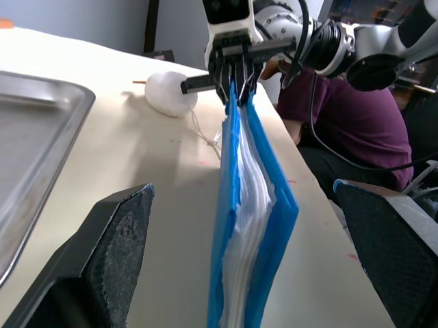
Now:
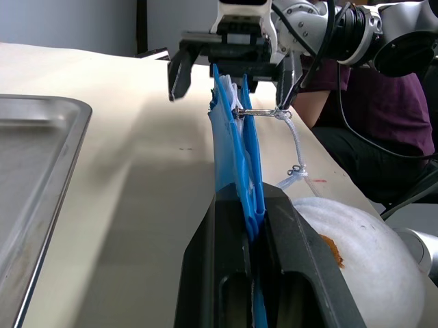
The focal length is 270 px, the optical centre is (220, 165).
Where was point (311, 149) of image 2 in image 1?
[290, 156]
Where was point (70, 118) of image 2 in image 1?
[75, 102]
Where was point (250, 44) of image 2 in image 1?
[242, 53]
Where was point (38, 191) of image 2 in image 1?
[42, 160]
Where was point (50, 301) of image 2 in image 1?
[47, 244]
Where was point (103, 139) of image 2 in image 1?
[103, 124]
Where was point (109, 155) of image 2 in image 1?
[107, 138]
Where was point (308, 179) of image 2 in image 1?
hidden
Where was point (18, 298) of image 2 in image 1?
[21, 237]
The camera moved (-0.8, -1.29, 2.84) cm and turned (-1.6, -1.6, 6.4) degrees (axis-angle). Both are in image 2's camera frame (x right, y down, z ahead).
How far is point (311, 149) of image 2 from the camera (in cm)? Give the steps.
In image 1: (290, 156)
Lens distortion: small
Without the rotation = (290, 156) rotated by (1.6, 1.6, -6.4) degrees = (296, 140)
Shift in x = 296 − 311 = -15 px
Pixels from centre = 296 − 220 = 76 px
Depth = (focal length × move right − pixels from centre × move ahead) / shift = (270 × (-0.8) − 76 × 2.84) / (-15) = (-216 − 215.84) / (-15) = -431.84 / (-15) = 28.8 cm
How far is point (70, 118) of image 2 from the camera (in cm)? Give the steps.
In image 1: (75, 102)
Lens distortion: small
Without the rotation = (75, 102) rotated by (1.6, 1.6, -6.4) degrees = (77, 111)
Shift in x = 77 − 70 = 7 px, too small to triangulate
Depth ≈ 27.4 cm
